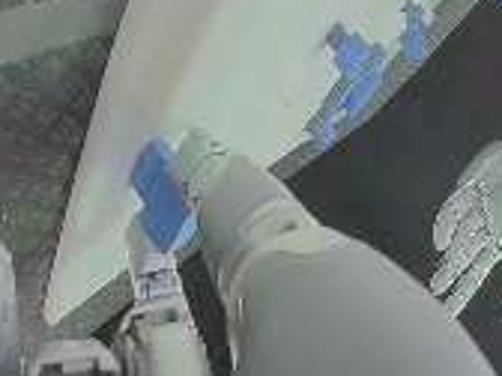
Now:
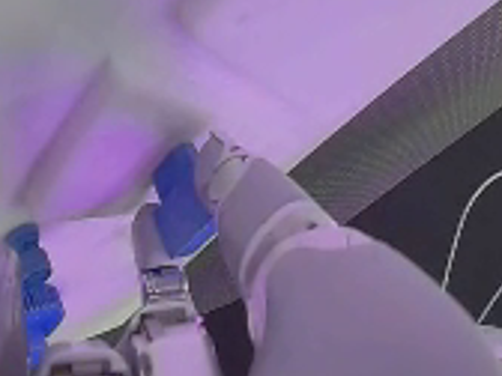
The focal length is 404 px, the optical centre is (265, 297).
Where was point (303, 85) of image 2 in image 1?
out of view
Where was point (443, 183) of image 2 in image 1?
out of view
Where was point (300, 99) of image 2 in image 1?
out of view
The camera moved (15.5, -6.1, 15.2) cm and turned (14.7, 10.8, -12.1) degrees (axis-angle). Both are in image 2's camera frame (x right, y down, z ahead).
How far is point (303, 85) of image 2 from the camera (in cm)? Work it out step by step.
In image 1: out of view, so can't triangulate
Estimated depth ~ 14.1 cm
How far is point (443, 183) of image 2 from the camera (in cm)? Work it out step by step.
In image 1: out of view, so can't triangulate
Estimated depth ~ 78.5 cm
